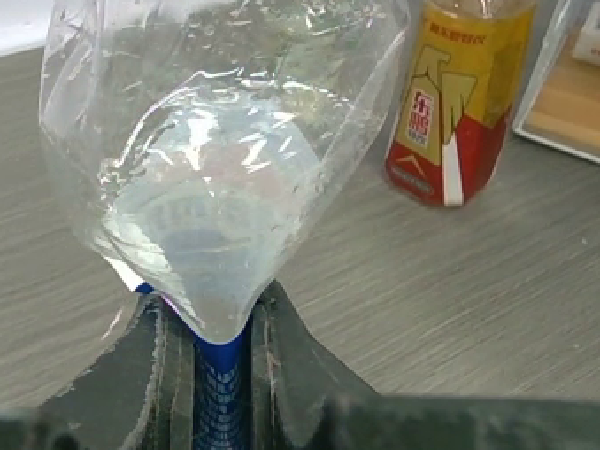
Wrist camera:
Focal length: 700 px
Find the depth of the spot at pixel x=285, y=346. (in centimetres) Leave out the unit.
10.4
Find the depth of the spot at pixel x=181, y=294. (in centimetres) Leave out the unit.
10.4
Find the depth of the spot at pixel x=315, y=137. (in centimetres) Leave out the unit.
10.6
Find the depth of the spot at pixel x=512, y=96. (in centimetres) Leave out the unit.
44.9
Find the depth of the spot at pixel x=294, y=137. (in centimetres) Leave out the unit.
10.4
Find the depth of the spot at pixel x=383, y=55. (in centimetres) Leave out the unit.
11.0
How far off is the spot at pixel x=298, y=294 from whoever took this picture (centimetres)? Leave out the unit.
42.1
